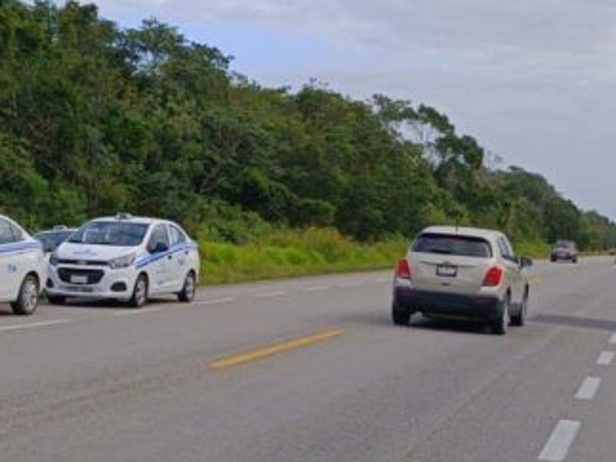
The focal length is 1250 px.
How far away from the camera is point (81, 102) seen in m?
47.9

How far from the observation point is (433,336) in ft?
62.2

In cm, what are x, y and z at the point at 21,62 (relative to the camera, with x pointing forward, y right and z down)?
(4578, -1050, -620)

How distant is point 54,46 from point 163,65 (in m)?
14.1

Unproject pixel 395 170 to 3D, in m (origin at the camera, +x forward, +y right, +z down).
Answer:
(78.91, 5.54, -3.81)

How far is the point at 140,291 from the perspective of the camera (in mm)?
22982

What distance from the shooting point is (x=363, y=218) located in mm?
71425

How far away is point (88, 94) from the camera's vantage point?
1957 inches

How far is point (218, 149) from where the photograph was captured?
59854mm

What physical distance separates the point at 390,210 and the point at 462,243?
5553cm

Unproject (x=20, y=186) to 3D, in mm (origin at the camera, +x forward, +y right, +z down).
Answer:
(43566, -10058, -1568)

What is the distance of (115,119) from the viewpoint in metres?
51.4

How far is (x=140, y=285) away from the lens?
22.9m

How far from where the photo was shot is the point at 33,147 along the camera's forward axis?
4700 centimetres
